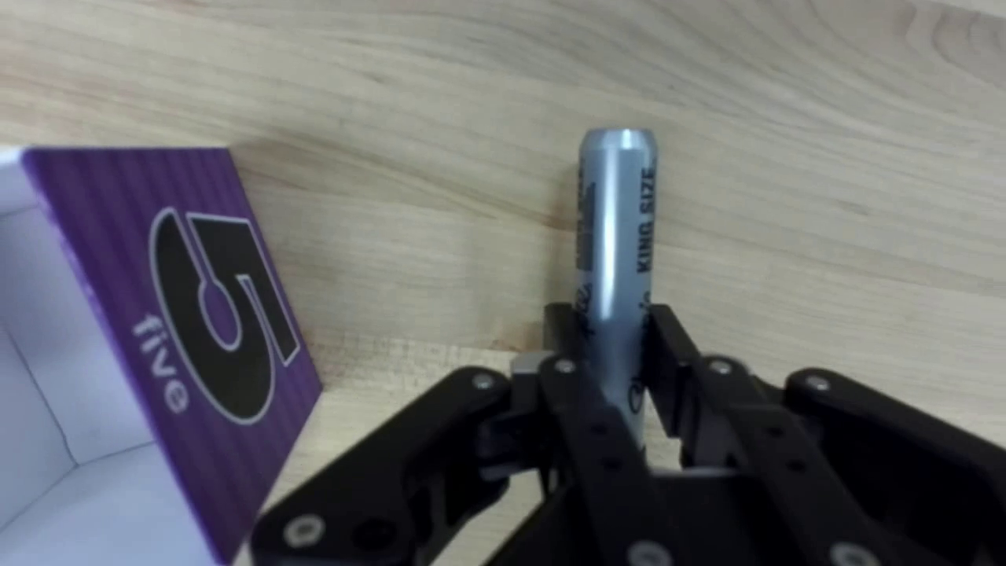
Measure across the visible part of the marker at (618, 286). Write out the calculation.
True size ≈ 2.0 cm
Edges: (577, 285), (650, 288)
Size in pixels = √((650 - 577)² + (288 - 285)²) = 73 px
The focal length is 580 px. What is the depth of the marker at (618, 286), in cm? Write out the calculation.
Distance from the camera = focal length × true size / size in pixels = 580 × 2.0 / 73 = 15.9 cm
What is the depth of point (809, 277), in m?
0.191
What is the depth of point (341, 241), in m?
0.175
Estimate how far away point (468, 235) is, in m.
0.178
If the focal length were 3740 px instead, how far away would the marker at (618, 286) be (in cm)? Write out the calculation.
Distance from the camera = focal length × true size / size in pixels = 3740 × 2.0 / 73 = 102.5 cm
